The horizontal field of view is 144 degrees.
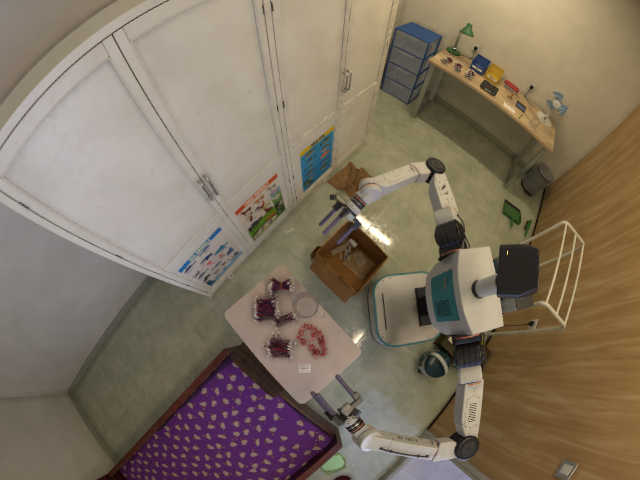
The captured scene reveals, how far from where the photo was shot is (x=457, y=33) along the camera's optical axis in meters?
1.727

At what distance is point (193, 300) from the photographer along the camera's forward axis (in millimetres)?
1837

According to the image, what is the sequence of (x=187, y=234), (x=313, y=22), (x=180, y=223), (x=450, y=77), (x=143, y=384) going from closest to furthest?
(x=313, y=22) < (x=180, y=223) < (x=187, y=234) < (x=143, y=384) < (x=450, y=77)

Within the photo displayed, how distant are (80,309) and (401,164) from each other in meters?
3.039

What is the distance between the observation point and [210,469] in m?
1.215

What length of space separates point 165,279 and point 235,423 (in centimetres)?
109.7

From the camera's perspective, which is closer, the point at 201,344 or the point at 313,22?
the point at 313,22

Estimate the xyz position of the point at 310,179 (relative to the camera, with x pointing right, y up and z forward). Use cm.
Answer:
(-7.5, 47.6, 196.3)

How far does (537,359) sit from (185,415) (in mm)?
2411

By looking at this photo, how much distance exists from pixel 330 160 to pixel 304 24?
1.270 metres

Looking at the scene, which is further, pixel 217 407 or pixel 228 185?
pixel 217 407

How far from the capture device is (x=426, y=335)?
1530 millimetres

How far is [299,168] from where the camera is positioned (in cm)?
168.9

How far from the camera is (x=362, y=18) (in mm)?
973

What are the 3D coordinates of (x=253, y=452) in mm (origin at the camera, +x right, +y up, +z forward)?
(-465, -1484, 1297)

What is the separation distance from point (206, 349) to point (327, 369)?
1.101m

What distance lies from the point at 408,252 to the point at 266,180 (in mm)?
1257

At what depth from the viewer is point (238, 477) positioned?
3.967 ft

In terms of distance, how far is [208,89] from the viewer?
2.334 ft

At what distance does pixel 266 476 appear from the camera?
122.7 centimetres

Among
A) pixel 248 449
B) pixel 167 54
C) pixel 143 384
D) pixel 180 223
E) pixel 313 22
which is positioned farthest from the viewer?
pixel 143 384

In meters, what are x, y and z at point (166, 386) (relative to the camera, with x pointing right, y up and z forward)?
(-1.263, -1.206, 1.583)

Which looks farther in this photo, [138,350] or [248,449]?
[138,350]
